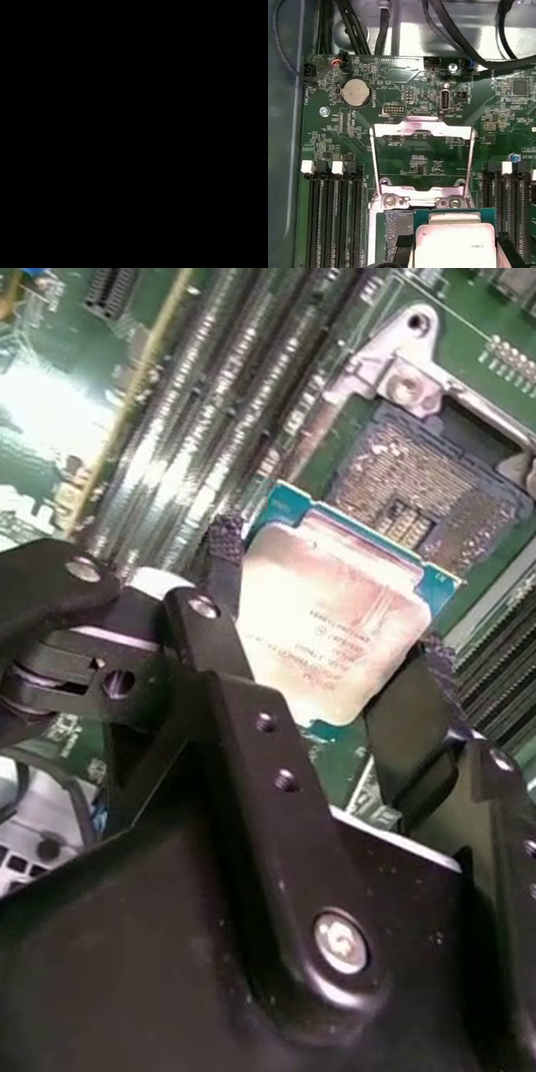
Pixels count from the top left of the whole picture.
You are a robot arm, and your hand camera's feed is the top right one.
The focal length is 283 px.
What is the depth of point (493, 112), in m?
0.21
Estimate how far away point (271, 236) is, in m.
0.17
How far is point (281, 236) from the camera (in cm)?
18.6
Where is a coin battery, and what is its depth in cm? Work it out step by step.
Pixel: (356, 90)
Opposite edges: (345, 82), (367, 104)
Size in pixels = √((367 − 345)² + (104 − 82)²) = 31 px
Actual size ≈ 2.3 cm
Depth = focal length × actual size / size in pixels = 283 × 2.3 / 31 = 21.0 cm
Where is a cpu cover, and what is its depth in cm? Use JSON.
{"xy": [420, 129], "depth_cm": 20.8}
